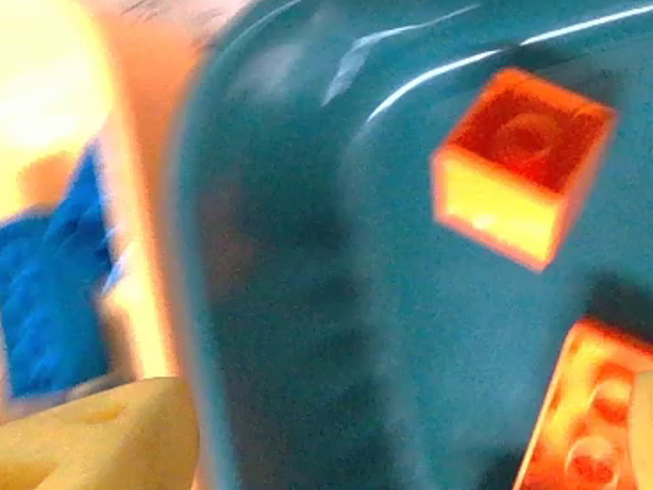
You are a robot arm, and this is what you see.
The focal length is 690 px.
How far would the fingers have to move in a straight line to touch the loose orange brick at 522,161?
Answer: about 7.9 cm
